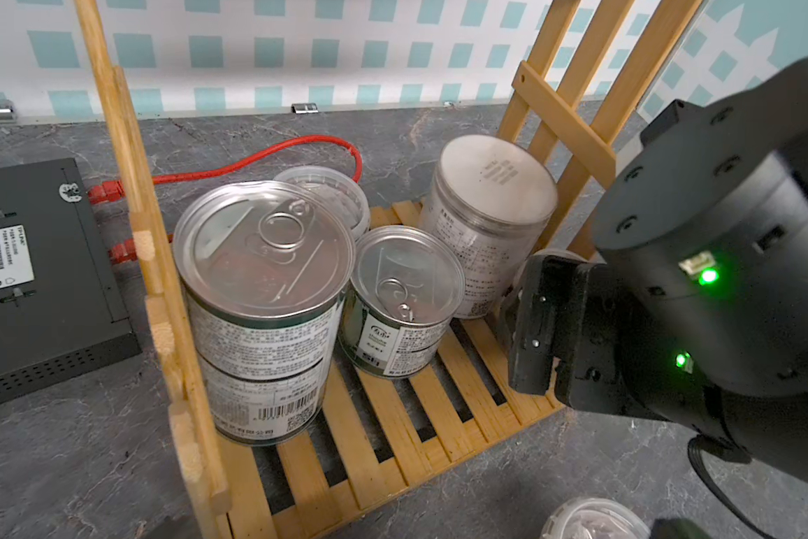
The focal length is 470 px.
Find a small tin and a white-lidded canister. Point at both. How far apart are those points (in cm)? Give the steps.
Small tin: pixel (407, 293), depth: about 28.5 cm
White-lidded canister: pixel (491, 200), depth: about 29.3 cm
Offset across the image: about 7.5 cm
Depth offset = 29.3 - 28.5 = 0.8 cm
Total distance = sqrt(offset across the image^2 + depth offset^2) = sqrt(7.5^2 + 0.8^2) = 7.5 cm
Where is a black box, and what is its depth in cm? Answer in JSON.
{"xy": [11, 296], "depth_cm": 27.4}
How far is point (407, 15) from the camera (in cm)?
52.3
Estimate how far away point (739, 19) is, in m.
0.651
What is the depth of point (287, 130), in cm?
47.2
